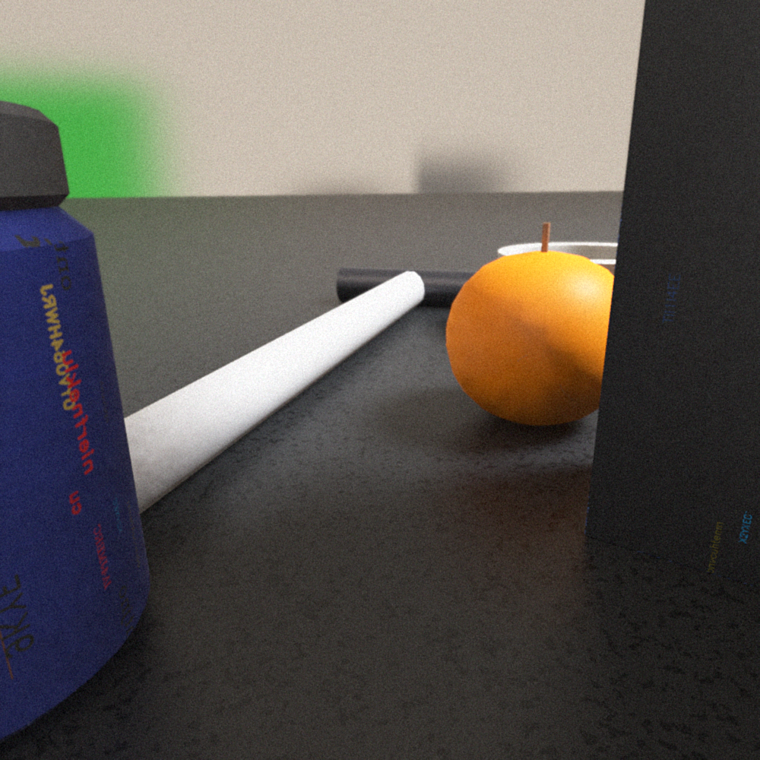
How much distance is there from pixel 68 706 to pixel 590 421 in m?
0.186

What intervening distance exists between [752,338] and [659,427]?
0.027 m

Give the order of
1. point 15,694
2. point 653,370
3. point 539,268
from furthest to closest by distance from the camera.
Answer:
point 539,268, point 653,370, point 15,694

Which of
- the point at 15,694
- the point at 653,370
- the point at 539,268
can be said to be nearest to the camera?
the point at 15,694

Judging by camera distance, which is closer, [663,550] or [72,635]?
[72,635]

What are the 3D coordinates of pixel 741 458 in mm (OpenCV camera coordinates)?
(78, 17, 127)

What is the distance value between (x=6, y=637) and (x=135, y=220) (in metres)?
1.632

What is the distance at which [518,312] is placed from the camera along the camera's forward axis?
19.1 cm

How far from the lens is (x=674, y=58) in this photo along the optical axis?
0.373 feet

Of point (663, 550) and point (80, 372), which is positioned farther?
point (663, 550)

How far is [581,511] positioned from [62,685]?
128 millimetres

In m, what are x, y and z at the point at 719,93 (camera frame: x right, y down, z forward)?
(0.064, -0.054, 0.111)

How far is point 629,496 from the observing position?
0.143m

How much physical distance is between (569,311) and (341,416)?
95 millimetres

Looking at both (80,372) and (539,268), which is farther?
(539,268)

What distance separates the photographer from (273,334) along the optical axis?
0.361m

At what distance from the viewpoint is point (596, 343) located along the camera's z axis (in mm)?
188

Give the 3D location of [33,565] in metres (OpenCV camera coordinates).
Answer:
(-0.053, 0.028, 0.091)

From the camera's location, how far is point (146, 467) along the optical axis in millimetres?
155

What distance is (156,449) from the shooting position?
6.28 inches

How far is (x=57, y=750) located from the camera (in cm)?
9.7

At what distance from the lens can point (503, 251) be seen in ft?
1.123

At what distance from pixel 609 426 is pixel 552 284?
0.216ft
